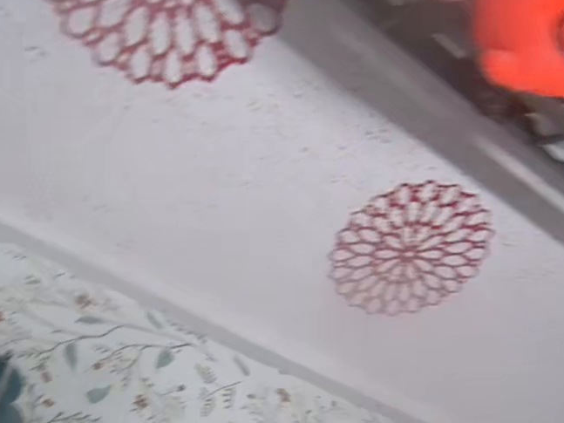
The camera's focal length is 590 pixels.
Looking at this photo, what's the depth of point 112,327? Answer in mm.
510 mm

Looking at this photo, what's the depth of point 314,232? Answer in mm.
605 mm

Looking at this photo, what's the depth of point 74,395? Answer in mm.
435 mm

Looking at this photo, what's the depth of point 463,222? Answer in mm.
624 mm

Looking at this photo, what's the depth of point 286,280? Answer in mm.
634 mm

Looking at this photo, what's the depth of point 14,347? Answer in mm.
431 mm

